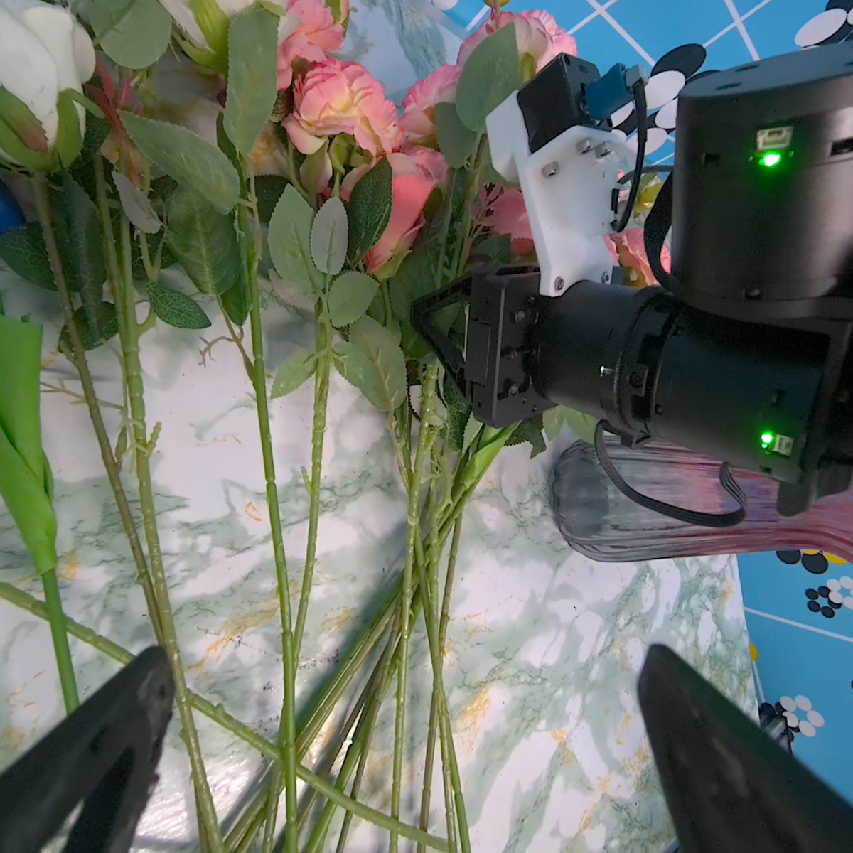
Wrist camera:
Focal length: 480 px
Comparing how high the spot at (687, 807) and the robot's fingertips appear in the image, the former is lower.
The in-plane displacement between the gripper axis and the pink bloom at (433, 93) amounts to 24 mm right and 115 mm up.
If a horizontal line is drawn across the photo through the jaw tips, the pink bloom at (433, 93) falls above it.
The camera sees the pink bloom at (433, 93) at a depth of 311 mm.
